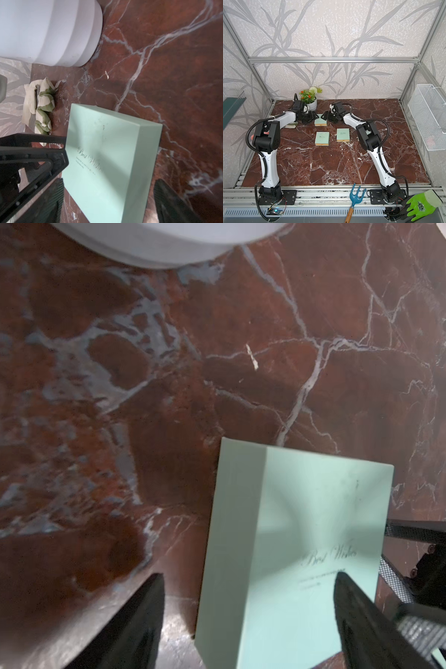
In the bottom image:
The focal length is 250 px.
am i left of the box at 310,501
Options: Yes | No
Yes
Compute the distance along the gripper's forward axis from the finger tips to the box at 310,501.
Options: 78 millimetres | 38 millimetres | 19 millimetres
19 millimetres
